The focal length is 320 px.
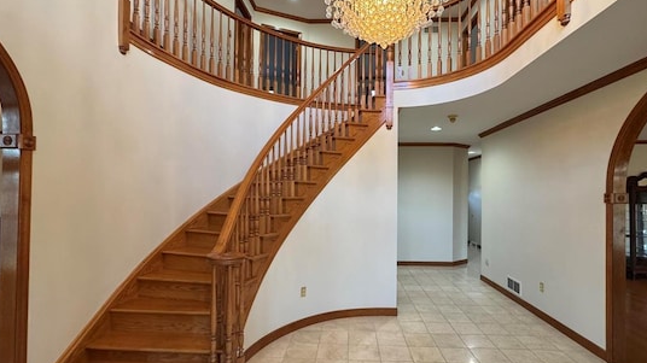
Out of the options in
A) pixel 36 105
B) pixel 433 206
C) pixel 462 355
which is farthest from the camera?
pixel 433 206

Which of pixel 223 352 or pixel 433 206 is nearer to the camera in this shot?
pixel 223 352

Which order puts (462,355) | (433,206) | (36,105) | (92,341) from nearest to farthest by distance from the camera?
(36,105) → (92,341) → (462,355) → (433,206)

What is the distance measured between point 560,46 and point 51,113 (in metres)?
3.62

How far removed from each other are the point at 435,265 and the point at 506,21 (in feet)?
16.4

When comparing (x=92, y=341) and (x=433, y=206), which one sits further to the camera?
(x=433, y=206)

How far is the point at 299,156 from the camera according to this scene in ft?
12.2

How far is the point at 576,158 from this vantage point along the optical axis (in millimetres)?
3286

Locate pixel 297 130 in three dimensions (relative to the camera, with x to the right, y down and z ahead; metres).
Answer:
(-0.29, -0.58, 3.69)

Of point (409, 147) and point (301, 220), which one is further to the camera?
point (409, 147)

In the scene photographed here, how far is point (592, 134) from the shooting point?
307 centimetres

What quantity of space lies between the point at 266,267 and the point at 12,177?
1.93 meters

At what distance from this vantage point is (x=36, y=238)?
207cm

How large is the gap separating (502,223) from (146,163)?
498cm

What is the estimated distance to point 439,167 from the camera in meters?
6.78

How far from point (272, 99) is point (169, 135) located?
5.33 ft

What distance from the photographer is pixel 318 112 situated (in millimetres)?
4050

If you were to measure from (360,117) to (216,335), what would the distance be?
9.91ft

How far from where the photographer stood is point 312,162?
381 cm

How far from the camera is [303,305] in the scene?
11.9 ft

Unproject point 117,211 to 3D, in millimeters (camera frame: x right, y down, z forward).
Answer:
(-1751, 262, 2772)

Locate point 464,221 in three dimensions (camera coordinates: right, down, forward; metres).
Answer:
(3.18, 0.90, 6.94)

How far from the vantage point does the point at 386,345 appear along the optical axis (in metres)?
3.16
